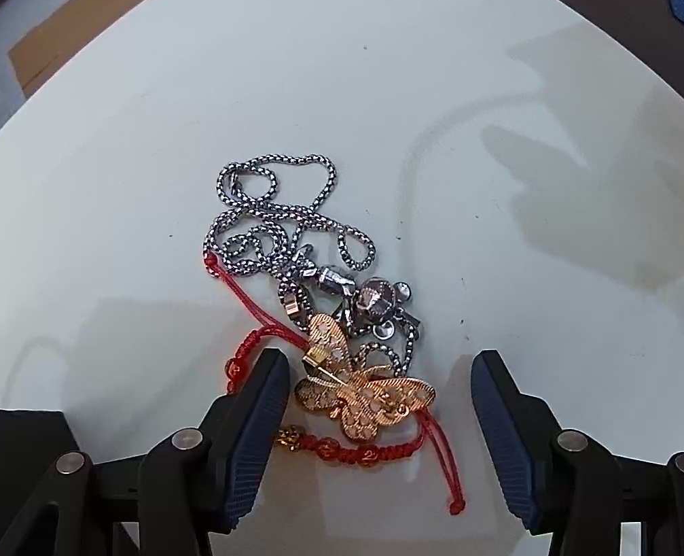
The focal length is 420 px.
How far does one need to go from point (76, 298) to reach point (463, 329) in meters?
0.138

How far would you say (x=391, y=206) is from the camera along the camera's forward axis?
0.139 metres

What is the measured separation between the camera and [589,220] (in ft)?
0.439

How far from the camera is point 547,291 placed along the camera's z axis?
0.423ft

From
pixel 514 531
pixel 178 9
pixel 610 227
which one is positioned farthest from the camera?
pixel 178 9

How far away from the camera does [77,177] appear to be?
146mm

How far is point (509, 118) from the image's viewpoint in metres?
0.145

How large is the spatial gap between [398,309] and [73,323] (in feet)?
0.386

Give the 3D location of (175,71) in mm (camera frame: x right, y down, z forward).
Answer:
(-75, -88, 157)

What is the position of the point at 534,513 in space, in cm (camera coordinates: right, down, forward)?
(3.4, 4.5, 6.3)

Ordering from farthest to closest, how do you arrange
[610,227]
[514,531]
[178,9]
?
[178,9]
[610,227]
[514,531]

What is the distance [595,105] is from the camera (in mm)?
145

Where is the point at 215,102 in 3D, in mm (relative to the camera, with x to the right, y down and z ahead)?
(-52, -69, 152)

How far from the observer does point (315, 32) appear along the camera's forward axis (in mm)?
159

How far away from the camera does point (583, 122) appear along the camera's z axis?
0.469 ft

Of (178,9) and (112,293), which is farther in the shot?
(178,9)

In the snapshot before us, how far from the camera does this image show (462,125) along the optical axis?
5.71 inches

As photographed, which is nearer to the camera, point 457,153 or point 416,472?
point 416,472

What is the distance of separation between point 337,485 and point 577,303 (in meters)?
0.099

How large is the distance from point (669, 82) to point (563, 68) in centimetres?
44.9

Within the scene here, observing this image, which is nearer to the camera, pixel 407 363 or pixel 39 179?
pixel 407 363

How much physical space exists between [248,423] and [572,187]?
13.5 cm

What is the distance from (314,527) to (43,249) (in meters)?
0.144
